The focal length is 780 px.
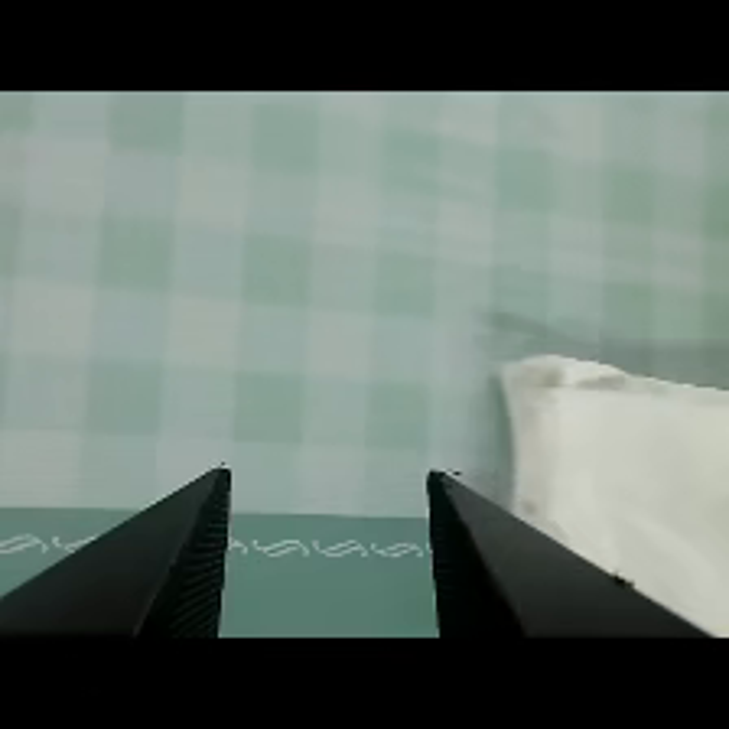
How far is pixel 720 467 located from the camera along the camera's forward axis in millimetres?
511

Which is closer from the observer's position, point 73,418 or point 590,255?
point 73,418

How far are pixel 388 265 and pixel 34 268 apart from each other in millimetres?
193

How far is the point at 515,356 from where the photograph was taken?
47.4 cm

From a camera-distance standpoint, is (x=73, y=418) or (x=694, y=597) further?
(x=694, y=597)

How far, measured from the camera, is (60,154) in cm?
40.7

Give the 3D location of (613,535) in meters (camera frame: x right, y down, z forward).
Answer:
(0.170, 0.099, 0.486)

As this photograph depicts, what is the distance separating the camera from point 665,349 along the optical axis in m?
0.504

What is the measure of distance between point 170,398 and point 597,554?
276mm

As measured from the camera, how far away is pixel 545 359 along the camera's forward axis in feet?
1.572

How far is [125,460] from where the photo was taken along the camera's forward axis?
0.406 meters

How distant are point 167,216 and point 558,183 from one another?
0.241 meters

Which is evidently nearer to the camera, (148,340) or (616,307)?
(148,340)

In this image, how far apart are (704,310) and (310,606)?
0.318 meters

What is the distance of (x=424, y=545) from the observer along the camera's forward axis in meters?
0.449

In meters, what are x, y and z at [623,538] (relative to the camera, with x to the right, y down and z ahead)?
(0.177, 0.101, 0.488)

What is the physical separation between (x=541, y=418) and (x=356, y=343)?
12.6 cm

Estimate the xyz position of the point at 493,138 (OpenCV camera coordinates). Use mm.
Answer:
(94, -146, 478)

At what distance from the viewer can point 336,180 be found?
448 millimetres

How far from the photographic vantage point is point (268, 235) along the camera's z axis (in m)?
0.435
